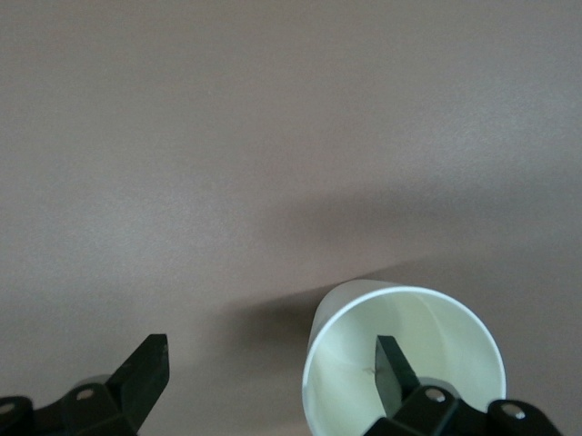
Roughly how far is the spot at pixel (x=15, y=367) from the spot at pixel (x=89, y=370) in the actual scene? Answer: 4.4cm
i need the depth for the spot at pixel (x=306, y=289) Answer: 21.5cm
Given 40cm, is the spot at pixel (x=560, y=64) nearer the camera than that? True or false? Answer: True
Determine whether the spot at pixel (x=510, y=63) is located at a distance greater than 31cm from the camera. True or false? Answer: False
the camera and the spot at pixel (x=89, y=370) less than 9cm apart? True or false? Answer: False
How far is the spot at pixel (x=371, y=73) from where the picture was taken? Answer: 21.6cm
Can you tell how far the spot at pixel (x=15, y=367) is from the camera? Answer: 21.3cm
